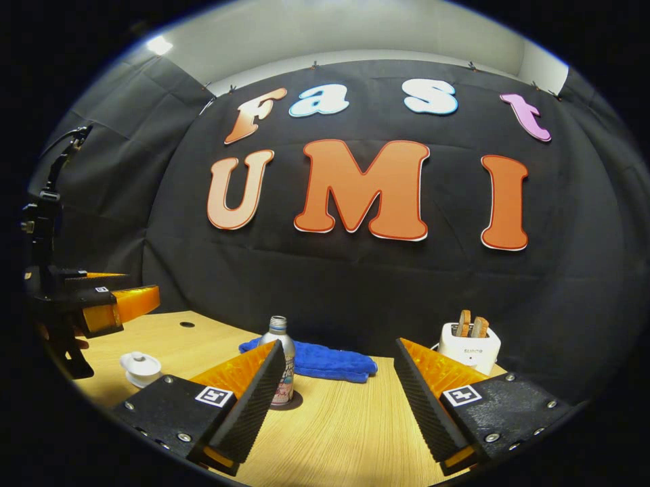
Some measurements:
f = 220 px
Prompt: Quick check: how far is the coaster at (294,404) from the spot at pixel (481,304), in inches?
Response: About 19.8 inches.

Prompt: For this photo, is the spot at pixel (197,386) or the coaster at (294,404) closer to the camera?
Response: The spot at pixel (197,386).

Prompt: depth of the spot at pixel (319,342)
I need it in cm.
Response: About 58.6 centimeters.

